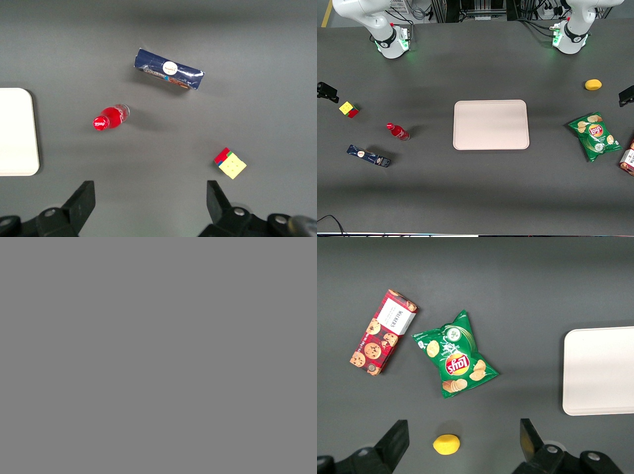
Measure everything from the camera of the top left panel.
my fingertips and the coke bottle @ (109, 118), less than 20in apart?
Yes

